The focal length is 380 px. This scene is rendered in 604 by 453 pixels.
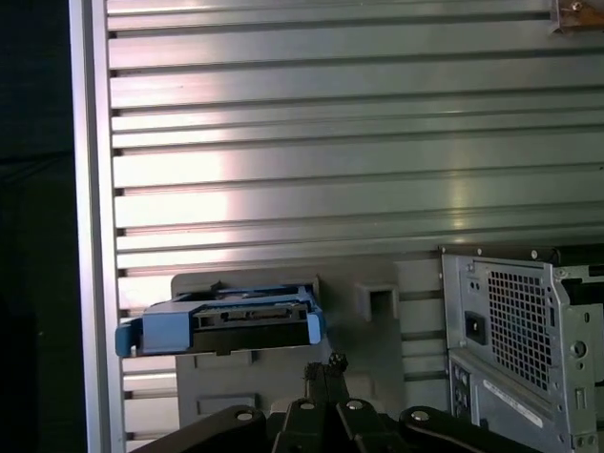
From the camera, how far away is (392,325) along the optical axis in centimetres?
36.6

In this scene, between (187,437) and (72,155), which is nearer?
(187,437)

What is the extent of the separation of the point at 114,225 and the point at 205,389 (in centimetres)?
18.3

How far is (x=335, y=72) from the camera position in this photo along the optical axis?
380mm

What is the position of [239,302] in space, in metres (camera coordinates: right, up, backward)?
(-0.040, -0.049, -0.244)

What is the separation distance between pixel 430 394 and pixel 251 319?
0.804ft

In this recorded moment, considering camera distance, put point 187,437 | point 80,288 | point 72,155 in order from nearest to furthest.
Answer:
point 187,437 → point 80,288 → point 72,155

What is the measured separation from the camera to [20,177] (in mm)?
1182

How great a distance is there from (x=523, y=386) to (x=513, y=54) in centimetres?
32.1

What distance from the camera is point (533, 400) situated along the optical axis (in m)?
0.240

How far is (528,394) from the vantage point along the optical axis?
0.815 ft

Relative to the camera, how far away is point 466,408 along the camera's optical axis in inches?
12.87

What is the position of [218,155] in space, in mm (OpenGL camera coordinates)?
(-83, 70, -375)

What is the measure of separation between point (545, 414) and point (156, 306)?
0.810 ft

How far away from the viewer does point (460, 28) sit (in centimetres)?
38.4

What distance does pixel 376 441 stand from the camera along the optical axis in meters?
0.090

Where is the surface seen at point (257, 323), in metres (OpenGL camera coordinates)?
(-0.026, -0.056, -0.216)

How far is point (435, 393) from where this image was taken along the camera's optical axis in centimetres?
36.8

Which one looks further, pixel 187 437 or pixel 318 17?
pixel 318 17

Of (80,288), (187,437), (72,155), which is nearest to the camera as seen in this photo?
(187,437)

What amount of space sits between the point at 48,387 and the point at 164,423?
1.065 meters

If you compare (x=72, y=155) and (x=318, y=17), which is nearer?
(x=318, y=17)

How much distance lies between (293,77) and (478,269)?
25.1cm
